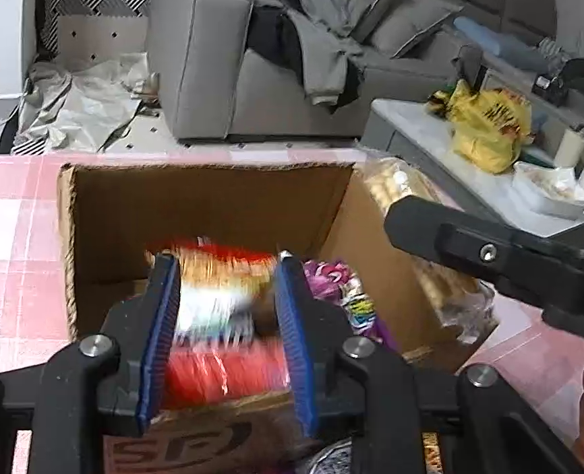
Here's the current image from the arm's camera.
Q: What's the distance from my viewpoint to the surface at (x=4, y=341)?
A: 10.8 inches
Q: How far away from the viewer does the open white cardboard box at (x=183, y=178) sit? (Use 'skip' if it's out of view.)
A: skip
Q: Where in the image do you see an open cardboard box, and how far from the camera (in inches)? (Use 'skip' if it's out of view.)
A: (x=203, y=202), 12.9 inches
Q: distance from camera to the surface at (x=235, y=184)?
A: 13.0 inches
